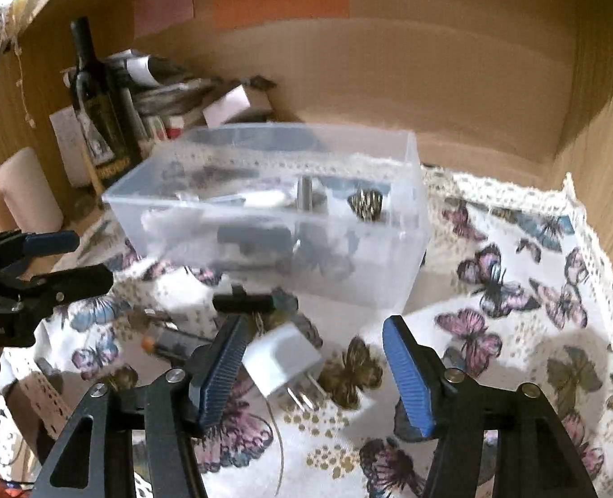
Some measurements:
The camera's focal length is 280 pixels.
> Which sits further from the lens, the point at pixel (242, 301) or the point at pixel (304, 192)?
the point at pixel (304, 192)
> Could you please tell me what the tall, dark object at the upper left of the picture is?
A dark glass bottle with a label
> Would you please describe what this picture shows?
A robot gripper's black and blue fingers reach over a butterfly-patterned cloth where a white plug adapter and other small objects lie in front of a translucent plastic bin, with a bottle and papers behind.
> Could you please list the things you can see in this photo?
A clear plastic bin with small items in it, a white plug adapter, a few small dark objects, a dark bottle, a stack of papers, a butterfly-print cloth and black and blue gripper fingers.
